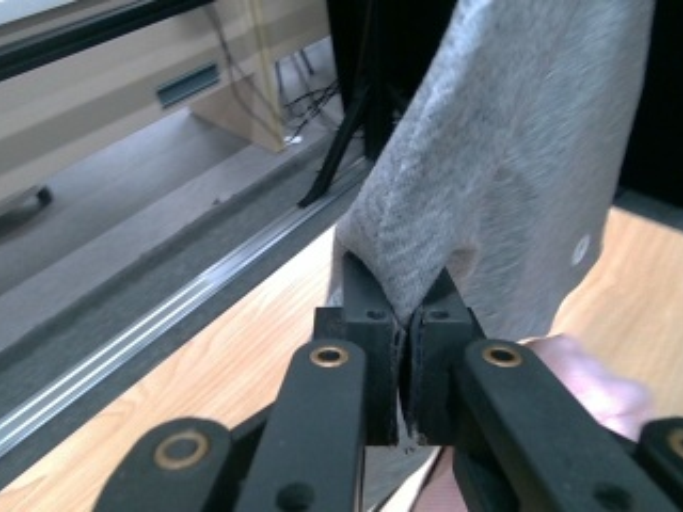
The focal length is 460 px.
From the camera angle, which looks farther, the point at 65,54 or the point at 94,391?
the point at 94,391

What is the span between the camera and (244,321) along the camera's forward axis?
463 mm

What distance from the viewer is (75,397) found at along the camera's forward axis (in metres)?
1.084

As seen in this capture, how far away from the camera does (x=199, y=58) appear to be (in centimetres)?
134.6

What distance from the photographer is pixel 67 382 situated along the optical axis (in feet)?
3.622

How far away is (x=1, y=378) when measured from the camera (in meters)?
1.132

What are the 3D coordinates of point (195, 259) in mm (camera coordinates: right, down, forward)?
(-434, 9, 1371)

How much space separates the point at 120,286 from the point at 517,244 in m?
1.348

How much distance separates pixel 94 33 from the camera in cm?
80.4

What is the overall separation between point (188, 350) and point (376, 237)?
39.1 centimetres

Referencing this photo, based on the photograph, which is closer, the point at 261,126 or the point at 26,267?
the point at 26,267

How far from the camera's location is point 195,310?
1244 mm

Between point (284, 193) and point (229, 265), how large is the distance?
13.84 inches

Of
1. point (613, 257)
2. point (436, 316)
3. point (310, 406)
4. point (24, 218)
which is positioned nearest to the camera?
point (310, 406)

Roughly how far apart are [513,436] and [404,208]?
0.049 m

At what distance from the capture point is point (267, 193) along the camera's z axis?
61.68 inches

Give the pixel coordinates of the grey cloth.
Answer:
(506, 161)

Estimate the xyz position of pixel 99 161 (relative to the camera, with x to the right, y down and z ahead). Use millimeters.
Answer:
(-937, -367, 1779)
